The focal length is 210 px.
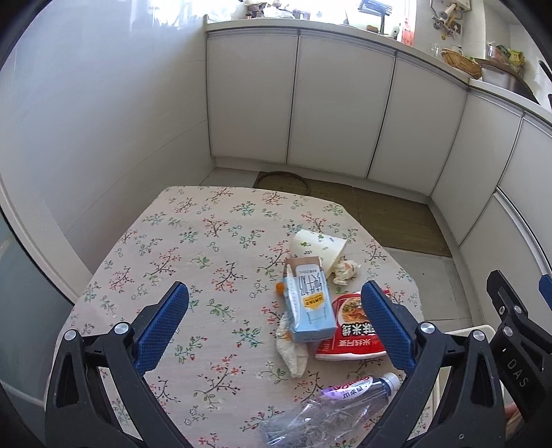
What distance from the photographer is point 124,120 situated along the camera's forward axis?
42.0 centimetres

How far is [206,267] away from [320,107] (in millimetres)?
773

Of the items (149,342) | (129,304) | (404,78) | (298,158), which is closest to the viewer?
(149,342)

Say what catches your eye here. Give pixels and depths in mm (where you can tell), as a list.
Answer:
- crumpled tissue (345,270): 323 mm
- red food packet (352,334): 221 mm
- floral-cloth table (193,241): 369 mm
- white wall (86,120)
- light blue carton (308,303): 250 mm
- white wipe (293,355): 221 mm

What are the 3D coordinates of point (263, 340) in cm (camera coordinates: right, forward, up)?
(-1.6, 25.7, -15.5)

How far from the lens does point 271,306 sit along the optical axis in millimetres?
296

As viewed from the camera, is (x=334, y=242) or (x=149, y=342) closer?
(x=149, y=342)

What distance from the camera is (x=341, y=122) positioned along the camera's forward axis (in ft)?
2.632

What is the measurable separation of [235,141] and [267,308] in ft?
2.830

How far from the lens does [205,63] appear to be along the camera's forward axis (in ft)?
2.280

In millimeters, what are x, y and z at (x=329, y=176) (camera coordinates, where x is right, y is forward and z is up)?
(269, 1016, 240)

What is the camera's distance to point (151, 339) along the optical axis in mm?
66

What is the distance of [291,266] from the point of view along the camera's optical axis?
0.292 m

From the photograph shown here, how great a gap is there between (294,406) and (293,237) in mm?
284

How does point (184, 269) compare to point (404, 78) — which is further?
point (404, 78)

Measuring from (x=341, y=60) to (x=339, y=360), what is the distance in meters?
0.927

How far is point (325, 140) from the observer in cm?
87.4

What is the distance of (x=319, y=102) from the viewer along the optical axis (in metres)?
0.761
